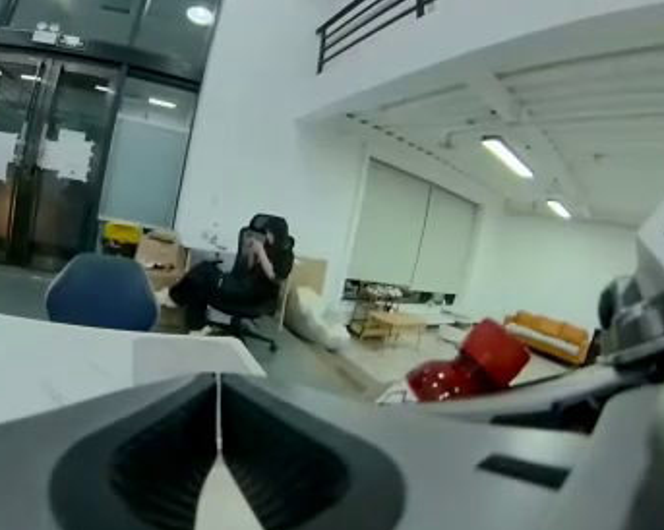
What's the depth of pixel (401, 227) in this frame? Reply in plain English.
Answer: The scene depth at pixel (401, 227) is 4.82m.
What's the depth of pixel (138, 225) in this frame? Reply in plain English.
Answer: The scene depth at pixel (138, 225) is 2.62m.
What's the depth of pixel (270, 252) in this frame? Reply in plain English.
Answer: The scene depth at pixel (270, 252) is 2.21m.
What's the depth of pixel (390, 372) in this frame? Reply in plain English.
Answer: The scene depth at pixel (390, 372) is 3.17m.
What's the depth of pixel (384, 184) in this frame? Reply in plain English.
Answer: The scene depth at pixel (384, 184) is 4.40m.
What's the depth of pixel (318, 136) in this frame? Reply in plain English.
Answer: The scene depth at pixel (318, 136) is 3.48m.
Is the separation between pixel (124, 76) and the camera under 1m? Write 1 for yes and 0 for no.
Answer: 0
